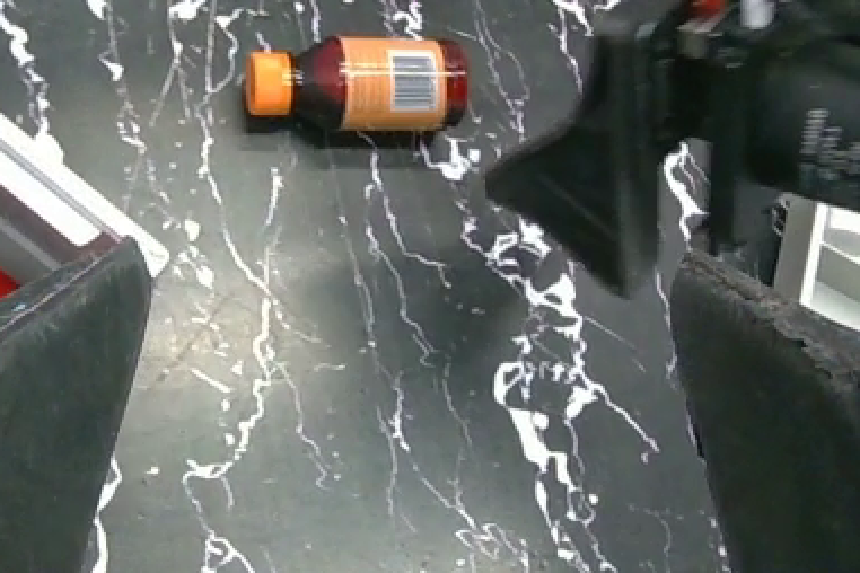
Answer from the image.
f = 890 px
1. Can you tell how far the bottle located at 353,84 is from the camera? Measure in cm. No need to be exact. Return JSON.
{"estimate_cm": 40}
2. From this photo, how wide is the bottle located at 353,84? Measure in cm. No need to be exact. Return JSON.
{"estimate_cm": 4}
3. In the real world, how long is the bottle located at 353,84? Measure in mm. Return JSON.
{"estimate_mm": 101}
